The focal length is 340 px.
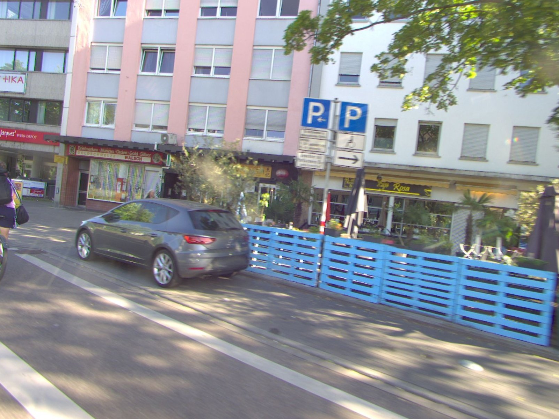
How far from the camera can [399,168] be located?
14479 mm

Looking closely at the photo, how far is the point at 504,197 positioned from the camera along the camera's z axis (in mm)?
14581

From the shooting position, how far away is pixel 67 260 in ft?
24.3

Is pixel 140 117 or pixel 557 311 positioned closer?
pixel 557 311

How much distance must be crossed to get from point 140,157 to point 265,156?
7.45 meters

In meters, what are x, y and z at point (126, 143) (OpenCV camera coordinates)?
(-7.69, -3.20, 17.77)

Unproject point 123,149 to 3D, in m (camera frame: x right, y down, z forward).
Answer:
(-8.53, -3.14, 19.30)

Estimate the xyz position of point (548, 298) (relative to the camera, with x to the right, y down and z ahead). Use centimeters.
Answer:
(380, 121, 470)

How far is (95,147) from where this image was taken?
64.7 ft

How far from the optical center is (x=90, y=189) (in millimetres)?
19898

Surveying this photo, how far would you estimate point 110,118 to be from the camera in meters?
22.8

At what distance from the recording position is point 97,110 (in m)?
20.4

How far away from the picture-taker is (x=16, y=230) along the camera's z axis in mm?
5301

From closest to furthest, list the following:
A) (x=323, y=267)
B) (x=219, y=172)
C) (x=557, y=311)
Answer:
(x=557, y=311)
(x=323, y=267)
(x=219, y=172)

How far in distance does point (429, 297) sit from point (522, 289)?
4.35 ft

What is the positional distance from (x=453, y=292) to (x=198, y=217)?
4.37 meters

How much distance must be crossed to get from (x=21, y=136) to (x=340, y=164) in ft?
97.6

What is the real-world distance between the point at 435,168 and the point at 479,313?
29.2 feet

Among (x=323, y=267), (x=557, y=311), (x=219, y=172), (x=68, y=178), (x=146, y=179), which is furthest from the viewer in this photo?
(x=68, y=178)

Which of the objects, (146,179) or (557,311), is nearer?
(557,311)

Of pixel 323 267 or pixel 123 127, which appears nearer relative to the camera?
pixel 323 267

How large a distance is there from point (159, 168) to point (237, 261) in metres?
14.2

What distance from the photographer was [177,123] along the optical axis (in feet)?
61.1
